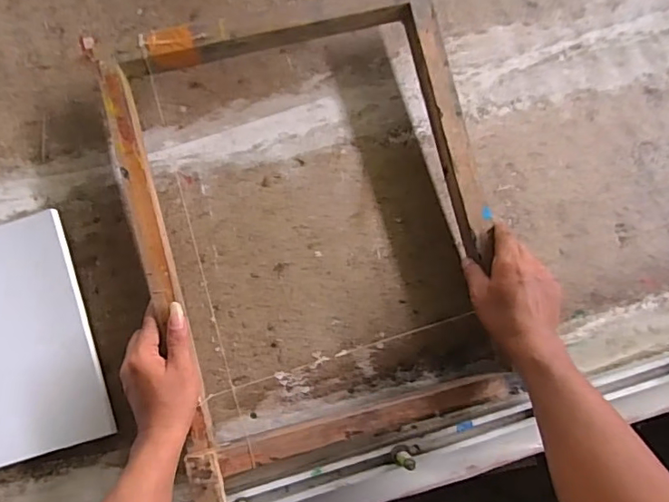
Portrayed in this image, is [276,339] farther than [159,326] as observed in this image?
Yes

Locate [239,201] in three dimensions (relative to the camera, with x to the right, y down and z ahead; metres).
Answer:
(-0.119, -0.060, 0.646)

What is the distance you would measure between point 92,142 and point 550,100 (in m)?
0.584

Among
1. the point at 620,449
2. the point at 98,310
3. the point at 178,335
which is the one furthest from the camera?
the point at 98,310

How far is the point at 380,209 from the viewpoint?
65.7 cm

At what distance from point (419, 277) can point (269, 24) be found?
34.9 cm

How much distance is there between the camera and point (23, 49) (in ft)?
2.108

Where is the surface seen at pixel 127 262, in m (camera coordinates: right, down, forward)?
(-0.254, 0.015, 0.624)

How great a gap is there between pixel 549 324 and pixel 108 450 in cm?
51.1

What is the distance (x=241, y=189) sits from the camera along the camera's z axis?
0.647 metres

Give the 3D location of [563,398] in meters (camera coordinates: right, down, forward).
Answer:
(0.208, 0.135, 0.470)

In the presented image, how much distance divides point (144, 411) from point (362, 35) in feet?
1.713

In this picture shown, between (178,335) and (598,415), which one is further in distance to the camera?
(178,335)

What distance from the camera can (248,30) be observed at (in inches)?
24.06

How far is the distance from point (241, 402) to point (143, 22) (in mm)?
490

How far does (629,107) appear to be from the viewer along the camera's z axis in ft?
2.266

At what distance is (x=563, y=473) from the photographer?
0.441 m

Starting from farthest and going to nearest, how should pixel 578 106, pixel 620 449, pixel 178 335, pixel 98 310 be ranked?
1. pixel 578 106
2. pixel 98 310
3. pixel 178 335
4. pixel 620 449

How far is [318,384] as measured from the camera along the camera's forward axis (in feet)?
2.021

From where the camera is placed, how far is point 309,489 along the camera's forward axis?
0.577m

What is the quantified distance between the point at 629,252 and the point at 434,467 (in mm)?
361

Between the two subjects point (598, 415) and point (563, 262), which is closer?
point (598, 415)

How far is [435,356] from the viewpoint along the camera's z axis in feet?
2.072
